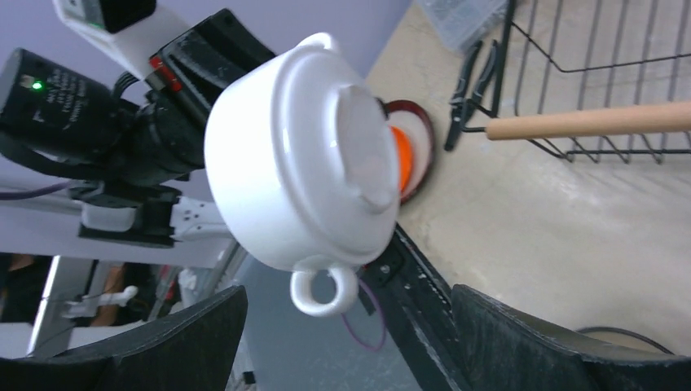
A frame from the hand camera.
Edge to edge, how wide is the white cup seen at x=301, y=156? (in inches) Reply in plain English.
To fit around the white cup seen at x=301, y=156, the fingers should spread 3.7 in.
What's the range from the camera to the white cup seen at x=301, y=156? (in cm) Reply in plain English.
From the viewpoint of this photo, the white cup seen at x=301, y=156 is 13.8 cm away.
